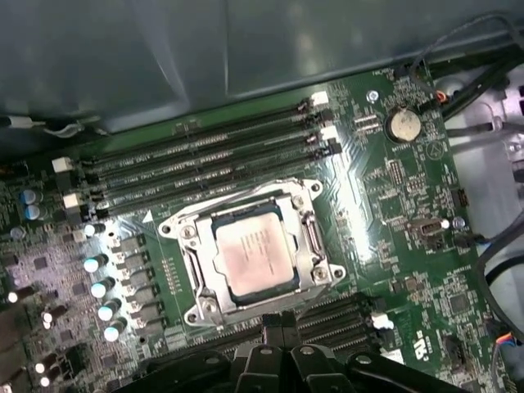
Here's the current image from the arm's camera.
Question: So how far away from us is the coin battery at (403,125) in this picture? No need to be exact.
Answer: It's 20 centimetres away.

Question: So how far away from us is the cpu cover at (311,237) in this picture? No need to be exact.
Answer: It's 20 centimetres away.

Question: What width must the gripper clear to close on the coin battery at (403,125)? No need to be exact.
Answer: Around 2 centimetres, I'd say.

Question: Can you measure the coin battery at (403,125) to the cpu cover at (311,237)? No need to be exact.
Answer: It comes to 9 centimetres.

